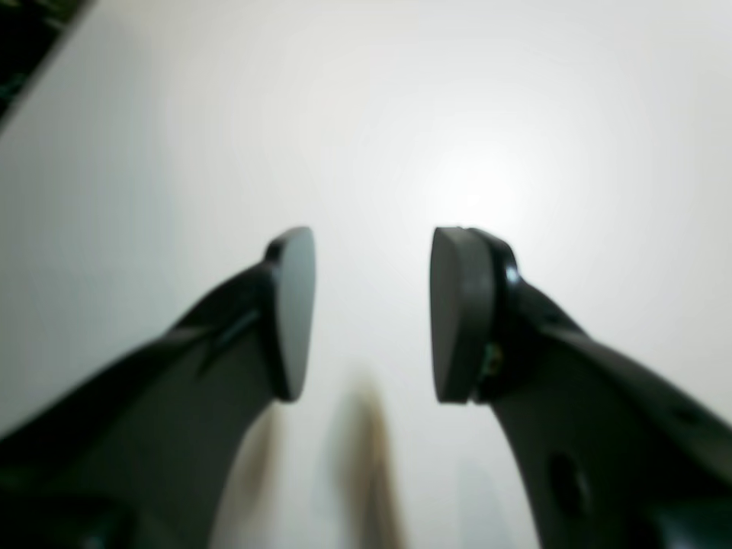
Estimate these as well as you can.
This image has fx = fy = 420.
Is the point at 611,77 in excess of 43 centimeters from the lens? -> No.
